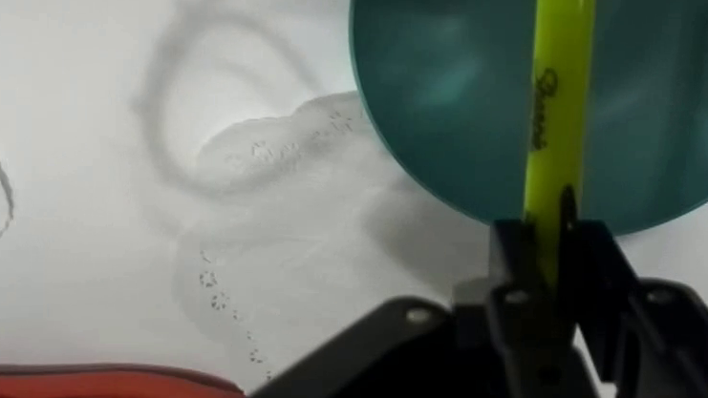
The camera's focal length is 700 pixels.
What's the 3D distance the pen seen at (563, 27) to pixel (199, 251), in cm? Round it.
I'd say 30 cm.

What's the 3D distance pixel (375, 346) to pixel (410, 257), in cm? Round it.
I'd say 28 cm.

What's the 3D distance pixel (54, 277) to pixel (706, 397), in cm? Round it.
I'd say 41 cm.

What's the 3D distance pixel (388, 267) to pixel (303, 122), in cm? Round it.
I'd say 10 cm.

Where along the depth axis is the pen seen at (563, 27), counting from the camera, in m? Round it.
Roughly 0.14 m.

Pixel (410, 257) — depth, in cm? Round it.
Close to 39 cm.

